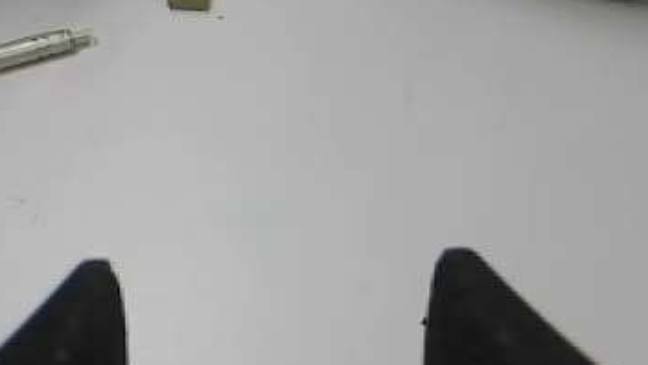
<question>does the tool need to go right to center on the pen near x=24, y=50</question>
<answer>no</answer>
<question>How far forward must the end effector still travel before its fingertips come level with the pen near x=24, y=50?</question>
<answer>32.5cm</answer>
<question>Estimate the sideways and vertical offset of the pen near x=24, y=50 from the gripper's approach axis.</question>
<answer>11.9cm to the left, then 7.3cm down</answer>
